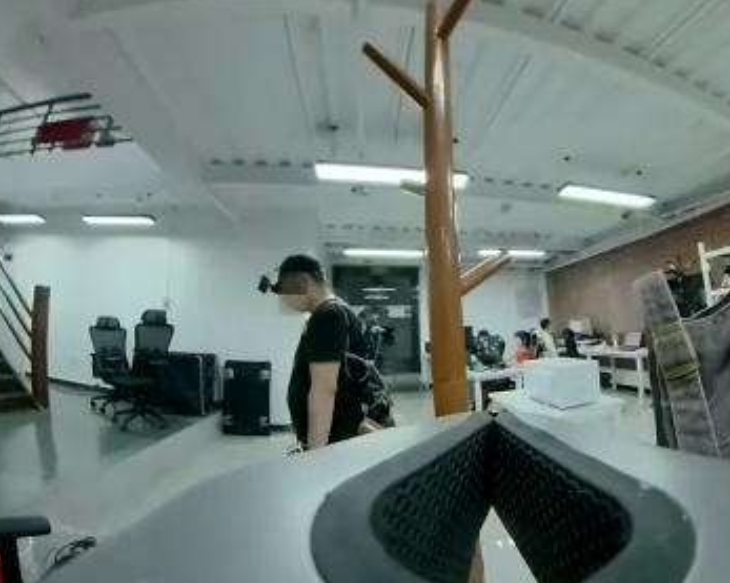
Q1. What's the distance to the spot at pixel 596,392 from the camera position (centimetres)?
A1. 148.5 cm

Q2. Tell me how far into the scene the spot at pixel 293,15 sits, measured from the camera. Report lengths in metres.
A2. 1.451 m

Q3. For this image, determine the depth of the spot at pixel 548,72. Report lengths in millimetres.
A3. 1511 mm

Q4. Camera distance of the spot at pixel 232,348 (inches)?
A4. 167.3 in

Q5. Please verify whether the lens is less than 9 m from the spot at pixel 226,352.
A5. yep

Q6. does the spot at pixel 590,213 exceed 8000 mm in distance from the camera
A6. nope

